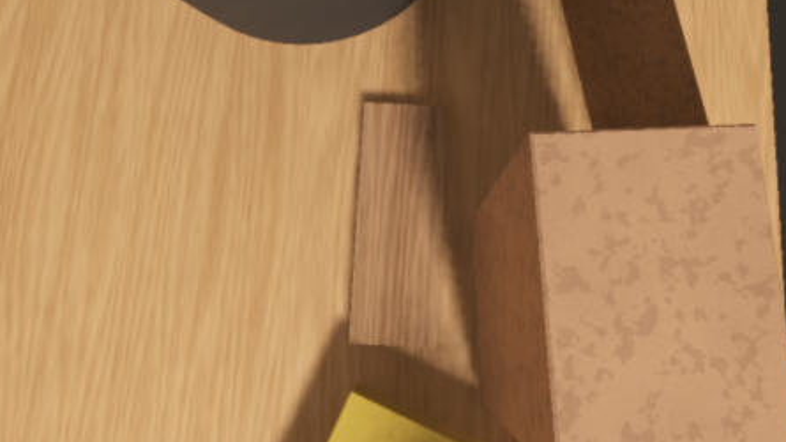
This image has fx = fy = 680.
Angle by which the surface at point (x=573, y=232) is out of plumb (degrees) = 90
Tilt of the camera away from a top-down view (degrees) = 8
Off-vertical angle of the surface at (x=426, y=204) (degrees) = 90
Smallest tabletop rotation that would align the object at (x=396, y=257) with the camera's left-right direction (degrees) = 87
